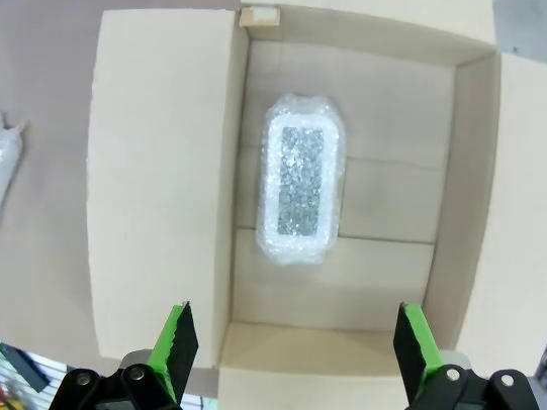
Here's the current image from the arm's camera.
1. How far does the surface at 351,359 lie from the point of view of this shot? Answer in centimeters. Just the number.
38.8
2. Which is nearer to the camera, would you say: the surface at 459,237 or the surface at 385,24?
surface at 385,24
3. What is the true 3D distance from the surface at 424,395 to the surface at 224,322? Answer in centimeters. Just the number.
35.1
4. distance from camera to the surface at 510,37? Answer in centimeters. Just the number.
114.8
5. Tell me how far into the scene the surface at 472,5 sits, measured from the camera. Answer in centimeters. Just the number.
27.5
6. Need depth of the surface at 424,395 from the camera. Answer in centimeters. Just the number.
8.3
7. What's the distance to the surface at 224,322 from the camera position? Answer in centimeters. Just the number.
40.9
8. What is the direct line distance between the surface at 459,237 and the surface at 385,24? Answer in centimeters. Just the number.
23.3
